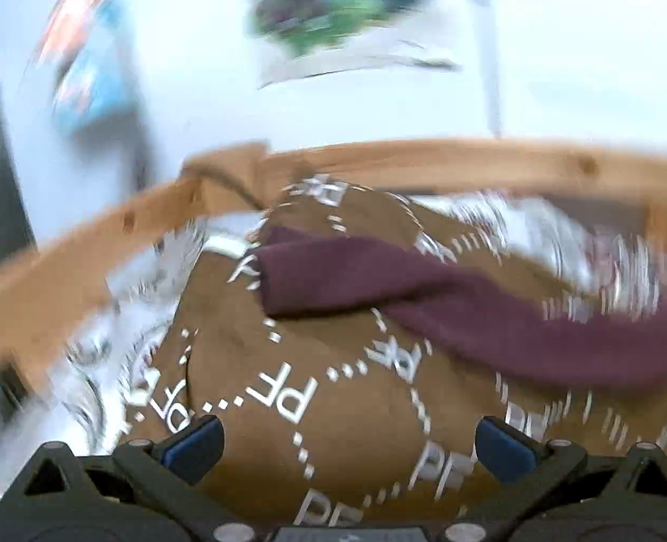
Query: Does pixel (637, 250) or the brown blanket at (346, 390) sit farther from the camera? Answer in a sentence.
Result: Of the two, pixel (637, 250) and the brown blanket at (346, 390), the farther is pixel (637, 250).
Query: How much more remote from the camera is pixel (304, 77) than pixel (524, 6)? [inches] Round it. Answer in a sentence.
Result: The depth gap between pixel (524, 6) and the farther pixel (304, 77) is 5 inches.
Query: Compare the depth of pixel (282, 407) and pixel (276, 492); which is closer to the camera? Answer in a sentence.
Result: Of pixel (282, 407) and pixel (276, 492), the camera is closer to pixel (276, 492).
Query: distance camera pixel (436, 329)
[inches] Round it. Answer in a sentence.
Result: The estimated depth of pixel (436, 329) from the camera is 10 inches.
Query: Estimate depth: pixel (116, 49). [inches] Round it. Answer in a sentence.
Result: Pixel (116, 49) has a depth from the camera of 18 inches.
